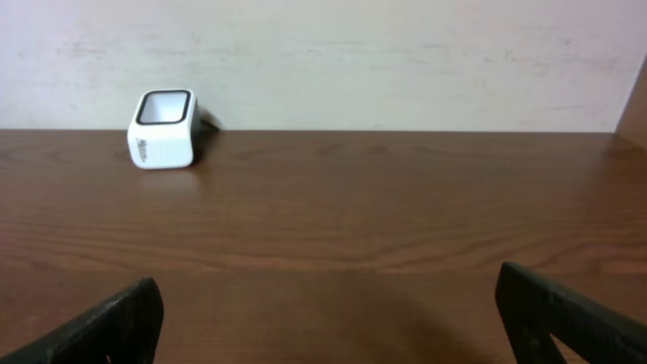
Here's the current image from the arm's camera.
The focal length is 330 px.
How much distance separates the camera from the spot at pixel (303,263)?
323 millimeters
Camera-to-scanner at pixel (163,128) range?
455 millimeters
Find the depth of the spot at pixel (163,337).
88 millimeters
How far is the spot at pixel (430,216) from where the picture was taken?
385 millimeters
How far into the scene is the pale wall at pixel (354,61), counting from the camera?
535 millimeters
Estimate the camera's range to the spot at pixel (185,241).
351 millimeters
Check the photo: how much farther is the spot at pixel (562,113) than the spot at pixel (551,171)?
94 millimeters
